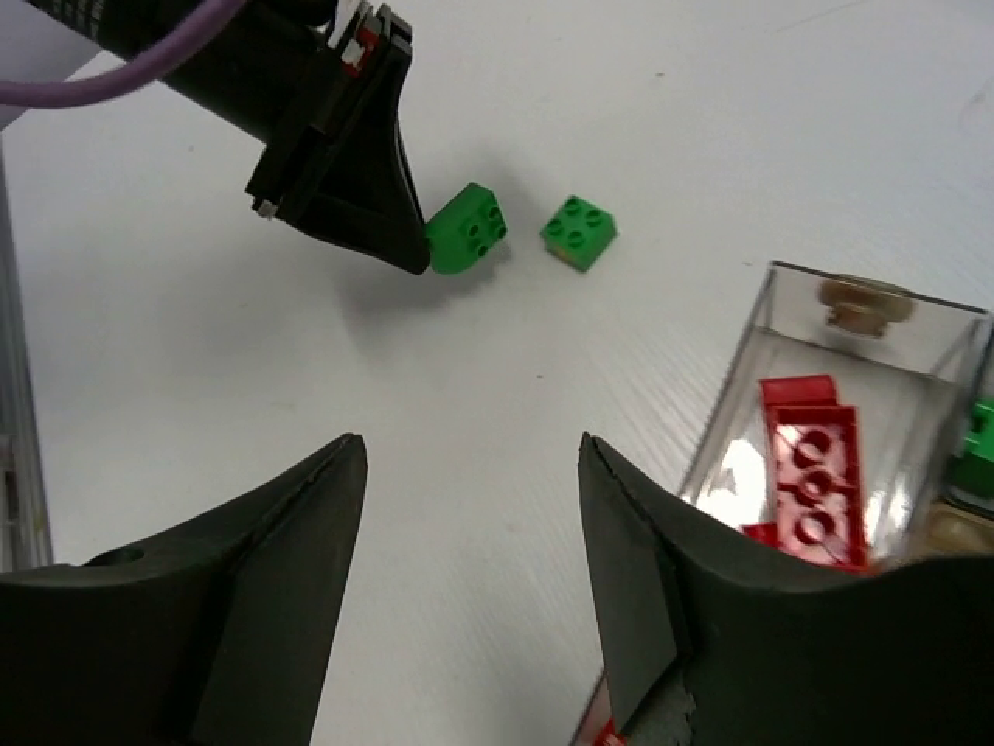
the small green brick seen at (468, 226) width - 1.9 inches
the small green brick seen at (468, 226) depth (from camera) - 13.1 inches
